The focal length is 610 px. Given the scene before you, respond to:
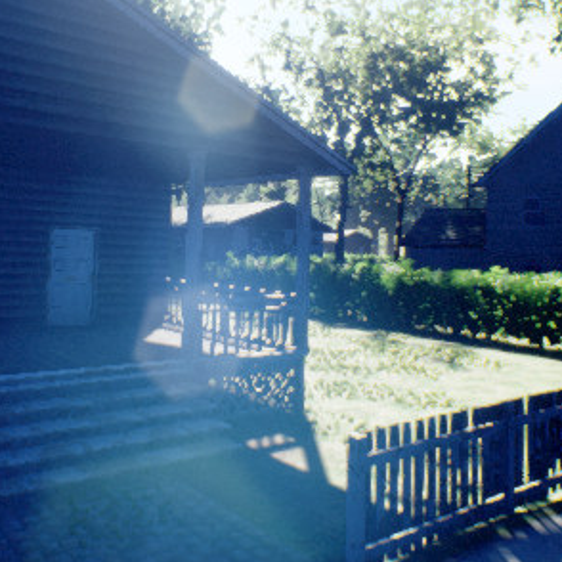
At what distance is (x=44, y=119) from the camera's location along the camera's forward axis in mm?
8057

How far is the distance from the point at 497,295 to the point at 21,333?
51.1 ft

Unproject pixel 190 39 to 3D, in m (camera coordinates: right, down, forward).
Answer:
(-6.74, -17.91, 42.62)

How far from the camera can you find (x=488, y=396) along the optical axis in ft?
45.3

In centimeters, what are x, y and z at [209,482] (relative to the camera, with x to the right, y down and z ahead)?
(-94, 244, 794)

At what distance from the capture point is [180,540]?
6.40 meters

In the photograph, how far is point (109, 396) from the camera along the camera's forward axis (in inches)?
339

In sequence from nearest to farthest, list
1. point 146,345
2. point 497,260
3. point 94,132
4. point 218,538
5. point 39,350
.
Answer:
point 218,538 < point 94,132 < point 39,350 < point 146,345 < point 497,260

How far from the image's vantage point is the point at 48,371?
854cm

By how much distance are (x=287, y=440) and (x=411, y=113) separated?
146 ft

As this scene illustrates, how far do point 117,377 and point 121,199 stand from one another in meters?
6.59

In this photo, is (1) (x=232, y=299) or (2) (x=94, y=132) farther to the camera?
(1) (x=232, y=299)

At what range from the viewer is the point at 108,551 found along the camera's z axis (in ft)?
19.8

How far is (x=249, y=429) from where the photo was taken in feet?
33.8

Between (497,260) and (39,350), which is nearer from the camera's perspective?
(39,350)

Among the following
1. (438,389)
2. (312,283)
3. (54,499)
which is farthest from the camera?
(312,283)

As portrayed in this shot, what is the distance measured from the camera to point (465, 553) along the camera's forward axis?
6489mm

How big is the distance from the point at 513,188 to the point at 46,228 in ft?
91.0

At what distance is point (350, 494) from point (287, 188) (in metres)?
75.0

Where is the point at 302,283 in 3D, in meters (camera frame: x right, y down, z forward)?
(0.35, -0.02, 11.65)

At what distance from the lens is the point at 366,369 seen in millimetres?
15934

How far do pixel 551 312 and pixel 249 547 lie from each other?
55.6ft

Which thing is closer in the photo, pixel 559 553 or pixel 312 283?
pixel 559 553
